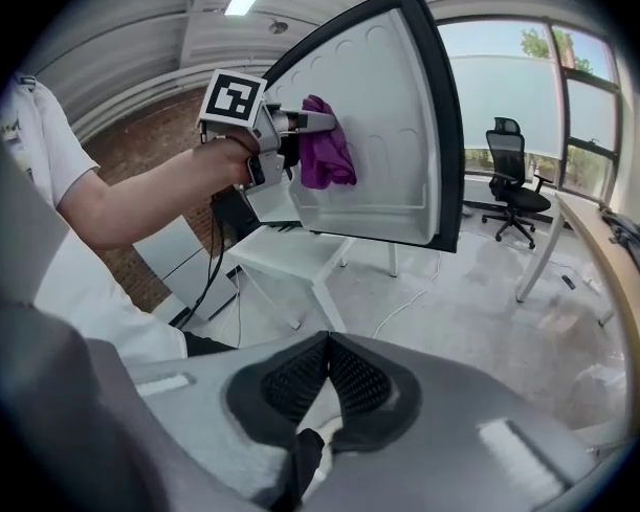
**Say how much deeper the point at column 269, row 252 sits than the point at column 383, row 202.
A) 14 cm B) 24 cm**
B) 24 cm

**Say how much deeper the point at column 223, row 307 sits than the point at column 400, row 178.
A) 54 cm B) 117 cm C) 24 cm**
B) 117 cm

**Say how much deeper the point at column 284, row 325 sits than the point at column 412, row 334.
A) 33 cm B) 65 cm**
A) 33 cm

